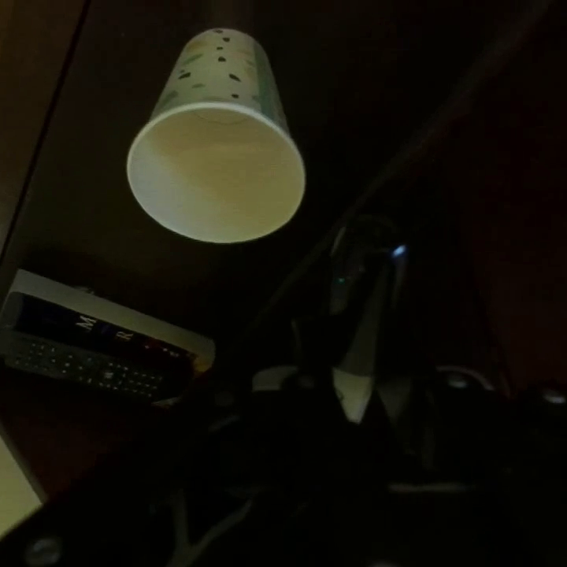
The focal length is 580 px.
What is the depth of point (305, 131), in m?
0.396
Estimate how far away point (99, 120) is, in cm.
39.5
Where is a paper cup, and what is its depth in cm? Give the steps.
Position in the image: (216, 170)
Endpoints: (178, 61), (239, 241)
Span in pixels = √((239 - 178)² + (241 - 61)²) = 190 px
Actual span ≈ 10.3 cm
Depth = focal length × actual span / span in pixels = 580 × 10.3 / 190 = 31.4 cm
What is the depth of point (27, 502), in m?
0.916
